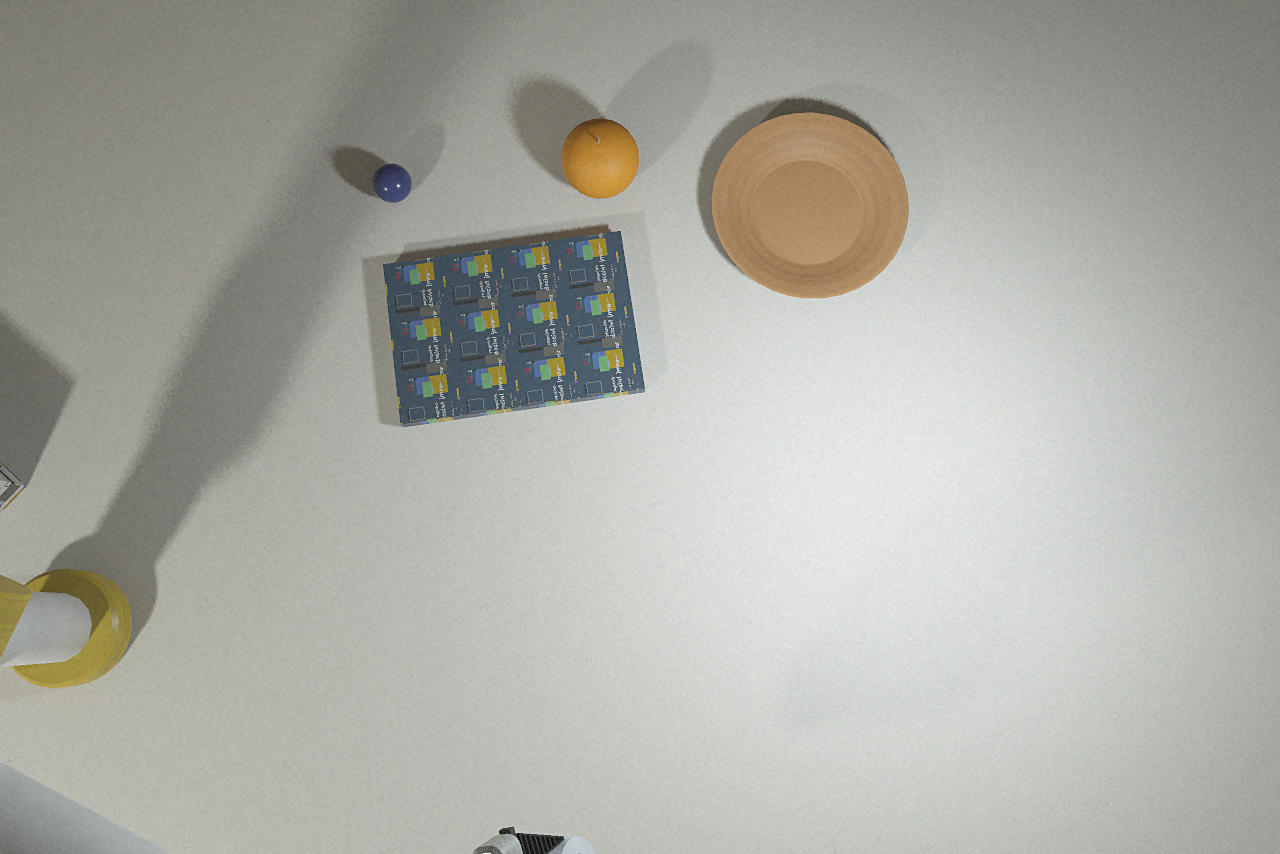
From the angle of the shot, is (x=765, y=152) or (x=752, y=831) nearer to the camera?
(x=752, y=831)

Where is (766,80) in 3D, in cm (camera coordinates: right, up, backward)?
(13.5, 37.1, -110.8)

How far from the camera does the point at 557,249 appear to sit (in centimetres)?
105.5

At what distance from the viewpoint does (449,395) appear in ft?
3.37

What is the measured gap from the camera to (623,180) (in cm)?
103.5

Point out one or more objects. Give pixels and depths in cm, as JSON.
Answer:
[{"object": "book", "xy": [512, 329], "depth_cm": 103.9}]

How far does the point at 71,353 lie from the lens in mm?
1052

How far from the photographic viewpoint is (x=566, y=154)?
3.382ft

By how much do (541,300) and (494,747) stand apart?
0.44m

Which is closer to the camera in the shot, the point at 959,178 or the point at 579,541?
the point at 579,541

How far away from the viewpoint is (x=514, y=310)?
104.3 centimetres

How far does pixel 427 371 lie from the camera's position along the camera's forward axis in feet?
3.38

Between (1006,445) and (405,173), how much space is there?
26.23 inches

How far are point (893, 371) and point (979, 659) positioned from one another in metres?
0.29

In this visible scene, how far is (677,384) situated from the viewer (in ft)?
3.44

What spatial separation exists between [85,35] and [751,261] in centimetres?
75.7

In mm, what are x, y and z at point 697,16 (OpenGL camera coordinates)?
(62, 444, -1122)
